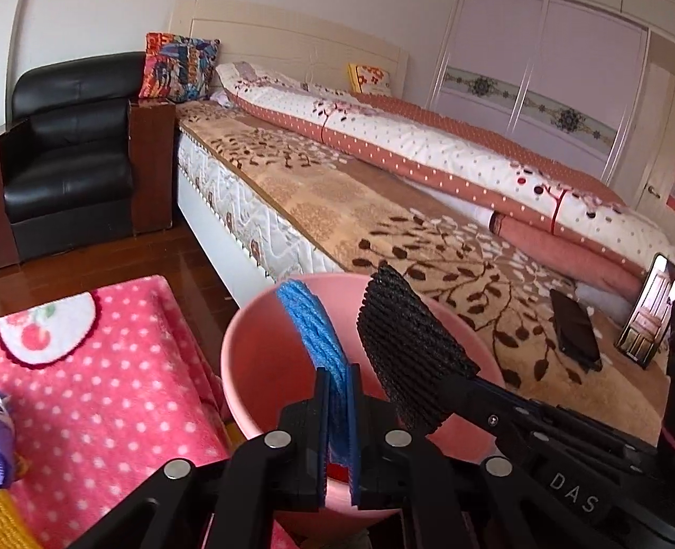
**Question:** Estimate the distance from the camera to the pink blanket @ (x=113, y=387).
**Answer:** 18.7 cm

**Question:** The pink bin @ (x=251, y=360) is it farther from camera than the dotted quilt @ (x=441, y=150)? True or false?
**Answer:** False

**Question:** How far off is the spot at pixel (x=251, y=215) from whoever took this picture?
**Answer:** 67.1 cm

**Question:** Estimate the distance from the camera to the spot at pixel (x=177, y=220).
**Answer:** 127.4 cm

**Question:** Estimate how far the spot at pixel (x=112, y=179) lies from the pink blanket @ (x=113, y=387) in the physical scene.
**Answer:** 110.0 cm

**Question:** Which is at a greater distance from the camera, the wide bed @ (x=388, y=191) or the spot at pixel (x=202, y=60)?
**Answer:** The spot at pixel (x=202, y=60)

